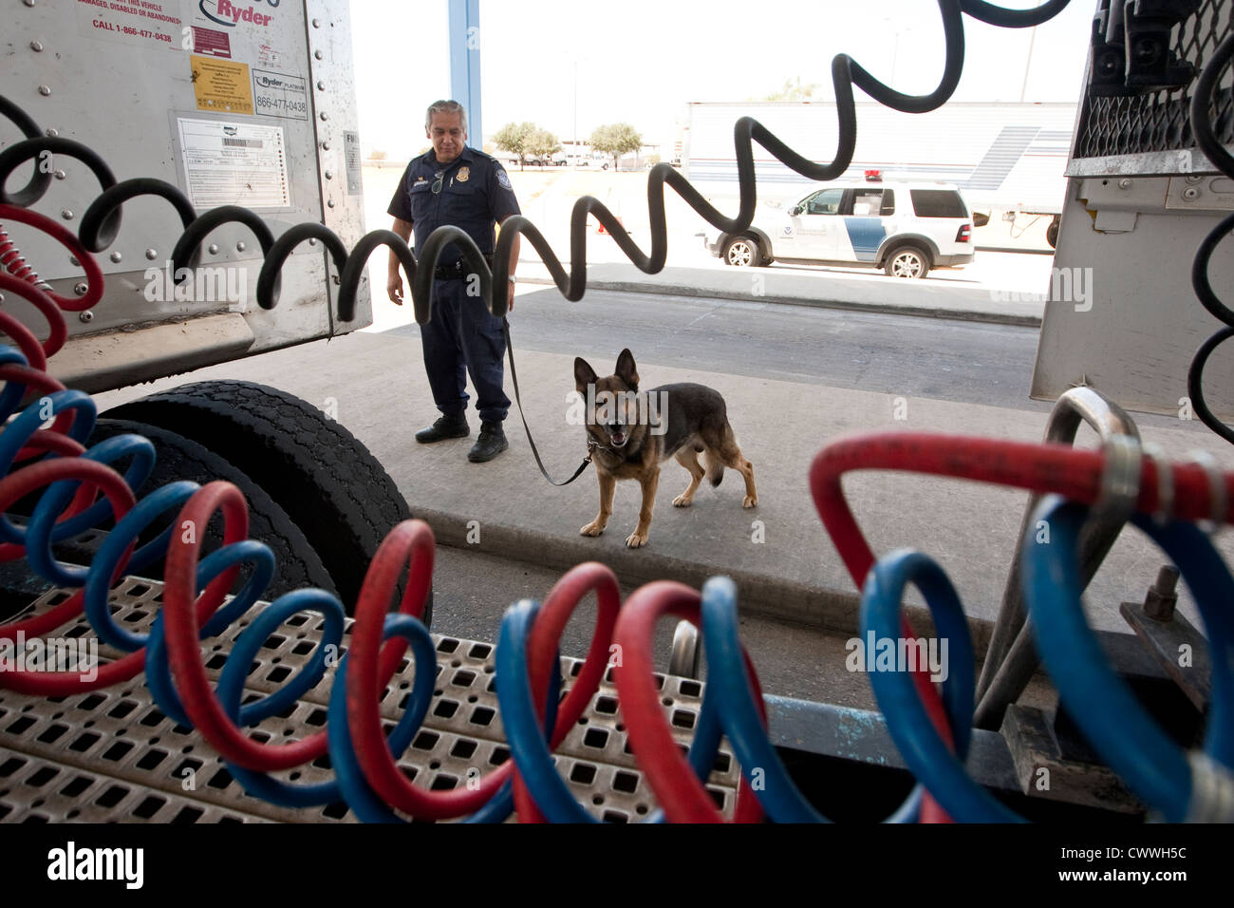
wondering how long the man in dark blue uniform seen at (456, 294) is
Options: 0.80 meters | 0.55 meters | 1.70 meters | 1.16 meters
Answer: 1.70 meters
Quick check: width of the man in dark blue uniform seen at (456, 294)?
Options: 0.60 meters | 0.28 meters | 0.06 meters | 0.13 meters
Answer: 0.60 meters
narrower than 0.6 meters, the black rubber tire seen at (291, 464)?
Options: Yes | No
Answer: Yes
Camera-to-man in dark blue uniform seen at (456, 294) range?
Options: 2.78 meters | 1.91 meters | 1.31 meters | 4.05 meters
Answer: 4.05 meters
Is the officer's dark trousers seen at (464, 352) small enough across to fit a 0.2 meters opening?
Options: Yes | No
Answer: No
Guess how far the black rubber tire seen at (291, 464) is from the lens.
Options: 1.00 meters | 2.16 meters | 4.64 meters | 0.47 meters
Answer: 2.16 meters
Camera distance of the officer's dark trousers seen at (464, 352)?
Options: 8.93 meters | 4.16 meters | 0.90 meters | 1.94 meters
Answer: 4.16 meters
